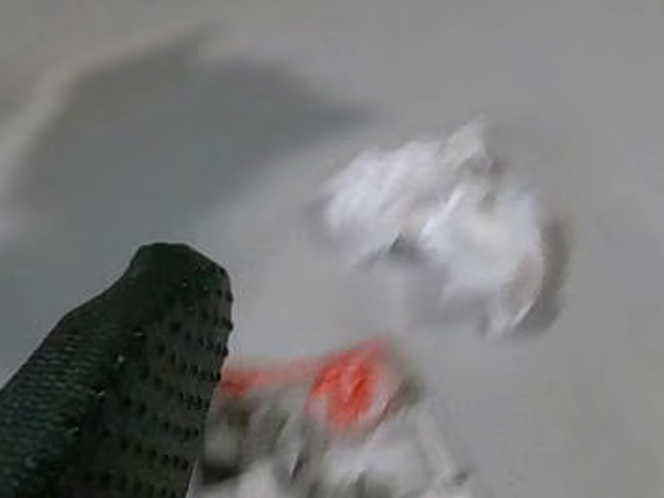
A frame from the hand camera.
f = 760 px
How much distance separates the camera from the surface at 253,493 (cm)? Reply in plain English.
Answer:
Measured from the camera, the surface at 253,493 is 19.3 cm away.
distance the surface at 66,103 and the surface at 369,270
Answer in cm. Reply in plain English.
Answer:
The segment joining the surface at 66,103 and the surface at 369,270 has a length of 18.7 cm.
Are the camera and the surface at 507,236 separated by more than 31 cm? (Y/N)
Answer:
N
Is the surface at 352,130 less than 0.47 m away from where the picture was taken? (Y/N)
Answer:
Y
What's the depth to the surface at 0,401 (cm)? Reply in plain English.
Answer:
The camera is separated from the surface at 0,401 by 7.0 cm.
